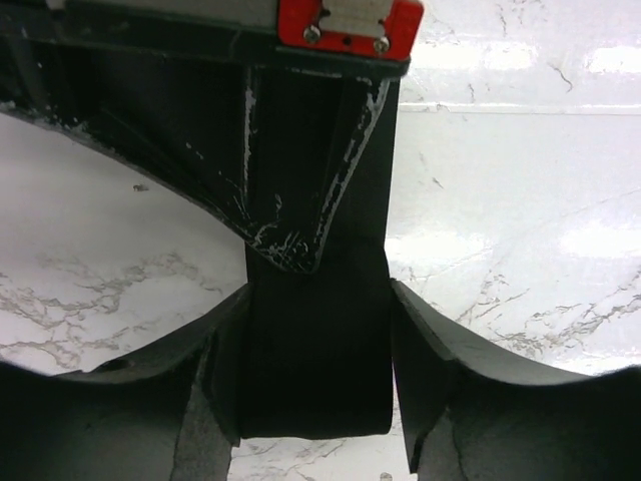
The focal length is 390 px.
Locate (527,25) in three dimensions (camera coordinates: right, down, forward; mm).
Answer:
(73, -79, 142)

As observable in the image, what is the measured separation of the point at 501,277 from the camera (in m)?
0.166

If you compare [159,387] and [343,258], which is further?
[343,258]

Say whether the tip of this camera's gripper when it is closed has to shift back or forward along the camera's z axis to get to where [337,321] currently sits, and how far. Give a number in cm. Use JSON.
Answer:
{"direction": "back", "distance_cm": 2.0}

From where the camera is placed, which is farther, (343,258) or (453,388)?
(343,258)

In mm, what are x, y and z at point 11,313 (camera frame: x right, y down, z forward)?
(-121, 27, 150)

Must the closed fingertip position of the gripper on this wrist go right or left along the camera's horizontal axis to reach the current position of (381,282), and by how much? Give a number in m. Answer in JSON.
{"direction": "right", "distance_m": 0.021}

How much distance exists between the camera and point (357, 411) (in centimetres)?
12.2

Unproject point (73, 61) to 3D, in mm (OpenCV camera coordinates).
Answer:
(-47, -33, 72)

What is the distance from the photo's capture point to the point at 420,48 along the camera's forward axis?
0.461ft

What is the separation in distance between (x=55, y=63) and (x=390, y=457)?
0.191m

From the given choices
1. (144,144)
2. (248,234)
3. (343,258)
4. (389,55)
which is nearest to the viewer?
(389,55)

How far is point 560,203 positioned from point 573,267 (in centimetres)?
2.9

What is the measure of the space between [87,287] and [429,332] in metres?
0.129

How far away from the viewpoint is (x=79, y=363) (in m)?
0.157

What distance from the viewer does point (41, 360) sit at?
0.509ft

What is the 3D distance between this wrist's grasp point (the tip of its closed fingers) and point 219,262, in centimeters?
4.1

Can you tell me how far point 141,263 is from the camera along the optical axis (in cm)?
15.0

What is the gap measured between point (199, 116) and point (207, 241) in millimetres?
70

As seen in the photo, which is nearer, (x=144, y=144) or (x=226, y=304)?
(x=144, y=144)

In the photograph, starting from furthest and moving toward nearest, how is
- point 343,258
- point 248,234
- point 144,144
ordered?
1. point 343,258
2. point 248,234
3. point 144,144

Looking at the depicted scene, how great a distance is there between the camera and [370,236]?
146 mm

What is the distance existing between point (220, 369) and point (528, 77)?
14.7cm

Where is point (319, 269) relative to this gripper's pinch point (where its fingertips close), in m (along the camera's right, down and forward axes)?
(-0.001, -0.009, -0.014)

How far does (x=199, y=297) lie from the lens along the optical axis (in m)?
0.155

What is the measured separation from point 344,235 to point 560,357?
121 millimetres

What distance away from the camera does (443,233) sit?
15.9cm
